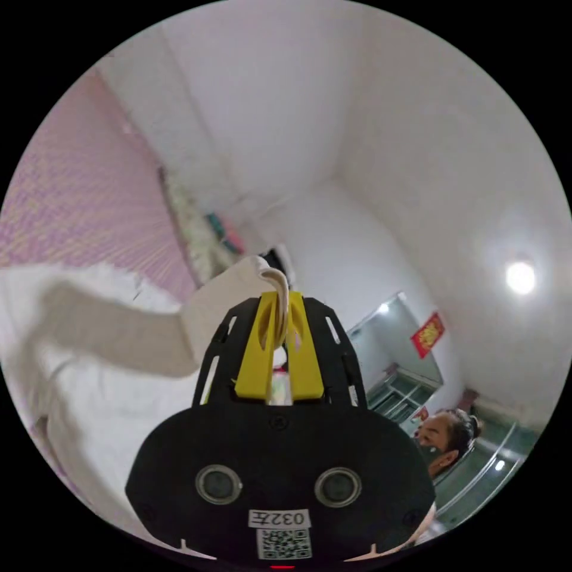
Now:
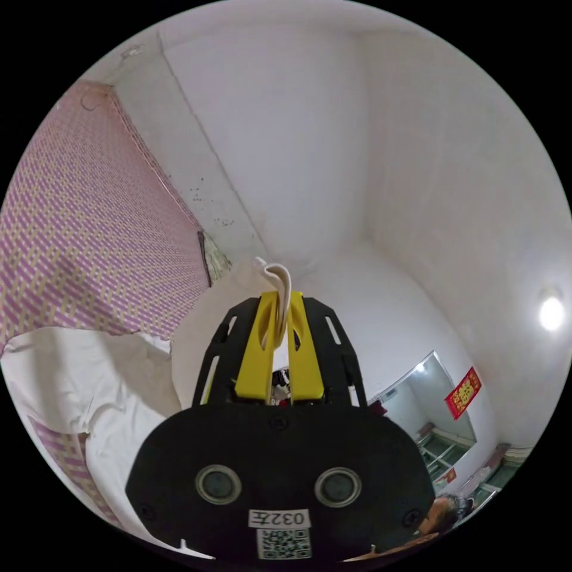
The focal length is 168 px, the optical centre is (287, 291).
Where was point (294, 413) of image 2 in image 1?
on the gripper
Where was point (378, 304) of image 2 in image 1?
[343, 241]
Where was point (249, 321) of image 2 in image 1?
on the gripper
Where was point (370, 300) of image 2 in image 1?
[336, 236]
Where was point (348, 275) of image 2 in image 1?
[312, 211]
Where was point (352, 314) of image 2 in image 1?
[317, 251]
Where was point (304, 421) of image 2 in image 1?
on the gripper
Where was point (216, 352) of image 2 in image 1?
on the gripper
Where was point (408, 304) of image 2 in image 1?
[374, 243]
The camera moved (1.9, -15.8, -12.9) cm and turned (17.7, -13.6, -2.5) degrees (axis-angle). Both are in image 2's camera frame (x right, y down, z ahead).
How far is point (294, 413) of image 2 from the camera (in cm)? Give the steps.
Match in image 1: it moves with the camera, so can't triangulate
Depth by eye ≈ 4.9 cm
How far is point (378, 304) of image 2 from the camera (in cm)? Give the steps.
Match in image 1: (343, 241)
Lens distortion: too large to triangulate
Depth by eye ≈ 209.8 cm
